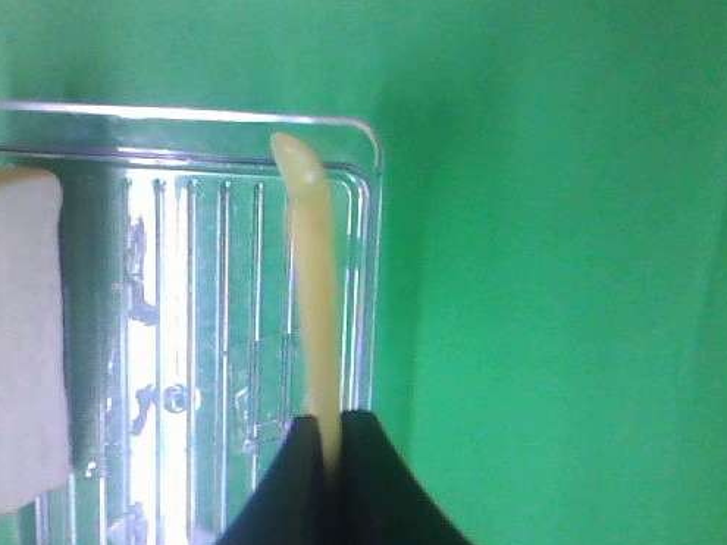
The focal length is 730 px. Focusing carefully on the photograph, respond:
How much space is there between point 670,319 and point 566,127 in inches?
2.82

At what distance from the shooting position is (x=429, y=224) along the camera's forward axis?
0.242m

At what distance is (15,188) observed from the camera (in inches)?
8.19

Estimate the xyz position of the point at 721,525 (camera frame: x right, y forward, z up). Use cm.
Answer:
(12.2, 26.0, -8.6)

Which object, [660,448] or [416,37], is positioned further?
[660,448]

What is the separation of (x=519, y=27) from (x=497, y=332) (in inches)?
3.81

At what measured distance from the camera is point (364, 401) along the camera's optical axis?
0.829ft

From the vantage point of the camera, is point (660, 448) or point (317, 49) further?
point (660, 448)

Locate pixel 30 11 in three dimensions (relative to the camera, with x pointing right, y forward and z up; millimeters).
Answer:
(-106, 230, 83)

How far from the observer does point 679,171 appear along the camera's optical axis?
0.237 m

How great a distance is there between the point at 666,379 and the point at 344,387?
106 mm

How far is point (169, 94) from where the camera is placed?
9.24 inches

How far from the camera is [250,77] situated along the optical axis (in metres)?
0.233

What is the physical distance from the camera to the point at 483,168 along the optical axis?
23.8 centimetres

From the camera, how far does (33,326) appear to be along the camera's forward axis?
217 millimetres

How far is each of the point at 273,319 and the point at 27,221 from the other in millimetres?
83

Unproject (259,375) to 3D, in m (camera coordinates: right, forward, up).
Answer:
(-0.036, 0.251, -0.035)

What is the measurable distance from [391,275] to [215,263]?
59 mm

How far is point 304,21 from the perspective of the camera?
23.0 cm

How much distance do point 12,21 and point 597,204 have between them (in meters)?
0.195

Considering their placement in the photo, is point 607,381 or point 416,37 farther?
point 607,381
